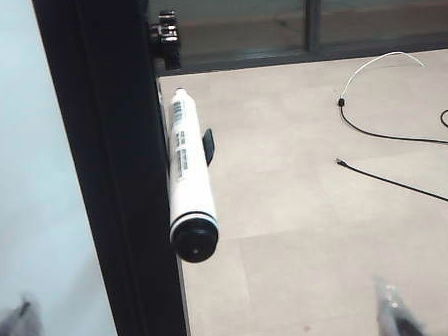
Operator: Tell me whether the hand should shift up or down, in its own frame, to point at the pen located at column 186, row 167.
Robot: Down
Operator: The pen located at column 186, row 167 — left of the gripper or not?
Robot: Yes
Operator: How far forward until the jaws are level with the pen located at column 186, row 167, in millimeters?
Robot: 78 mm
